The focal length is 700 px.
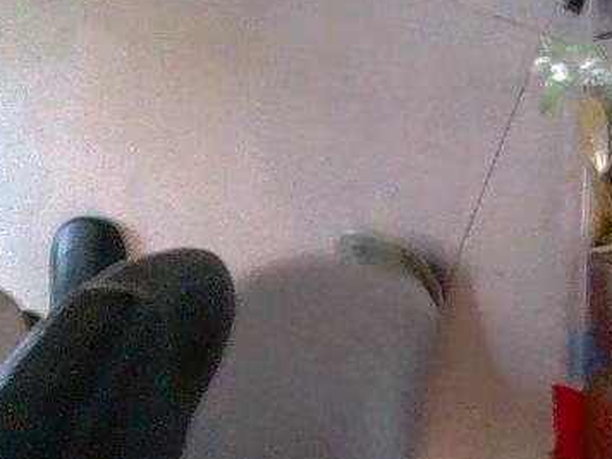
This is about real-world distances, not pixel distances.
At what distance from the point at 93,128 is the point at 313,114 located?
20.3 centimetres

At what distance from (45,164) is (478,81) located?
401 mm

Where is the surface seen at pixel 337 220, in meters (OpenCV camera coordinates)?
(0.029, -0.007, 0.617)

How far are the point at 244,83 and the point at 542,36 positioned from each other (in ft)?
0.855

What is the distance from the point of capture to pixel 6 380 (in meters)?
0.068

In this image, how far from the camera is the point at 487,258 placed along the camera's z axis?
23.26 inches

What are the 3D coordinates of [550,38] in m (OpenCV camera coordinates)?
(0.205, -0.160, 0.560)

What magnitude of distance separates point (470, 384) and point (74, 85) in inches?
17.58

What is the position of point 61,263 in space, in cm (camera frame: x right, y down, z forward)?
(-21.9, 3.1, 66.4)

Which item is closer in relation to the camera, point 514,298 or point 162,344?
point 162,344

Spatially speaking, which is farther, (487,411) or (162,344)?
(487,411)

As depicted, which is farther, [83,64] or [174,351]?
[83,64]

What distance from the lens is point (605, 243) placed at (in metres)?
0.385

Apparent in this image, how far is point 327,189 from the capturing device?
2.028 feet

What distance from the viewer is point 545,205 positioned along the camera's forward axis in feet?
1.892

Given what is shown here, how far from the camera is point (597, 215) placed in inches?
15.28

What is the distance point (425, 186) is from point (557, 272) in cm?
13.7

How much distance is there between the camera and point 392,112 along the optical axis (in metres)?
0.601

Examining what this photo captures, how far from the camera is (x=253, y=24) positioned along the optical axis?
0.621 m

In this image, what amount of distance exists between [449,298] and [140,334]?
1.797 ft

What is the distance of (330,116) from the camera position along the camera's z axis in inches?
24.13
